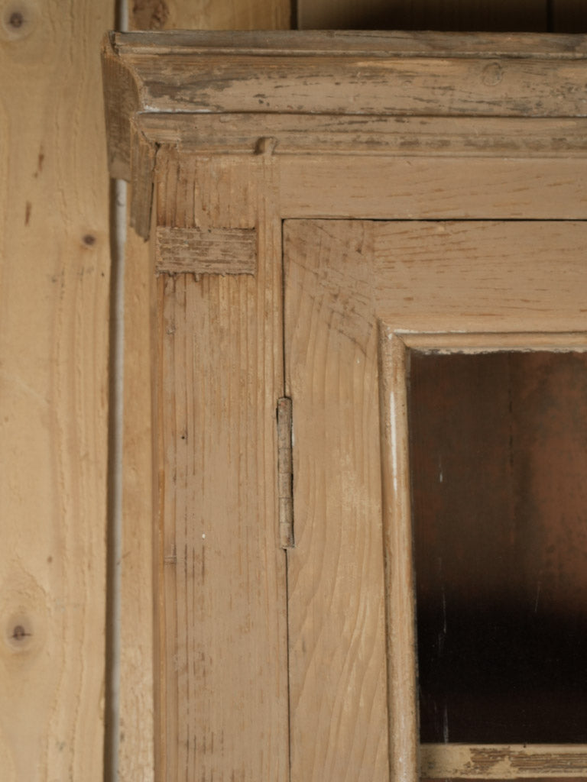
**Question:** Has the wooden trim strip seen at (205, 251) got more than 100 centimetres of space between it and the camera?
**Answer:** no

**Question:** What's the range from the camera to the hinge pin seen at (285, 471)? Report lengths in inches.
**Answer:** 22.4

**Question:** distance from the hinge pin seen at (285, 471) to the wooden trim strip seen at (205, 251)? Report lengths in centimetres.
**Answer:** 11.0

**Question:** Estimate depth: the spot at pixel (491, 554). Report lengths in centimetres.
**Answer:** 58.3

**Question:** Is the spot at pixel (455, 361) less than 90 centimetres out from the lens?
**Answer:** yes

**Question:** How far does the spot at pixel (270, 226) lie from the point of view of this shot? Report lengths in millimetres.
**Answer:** 584

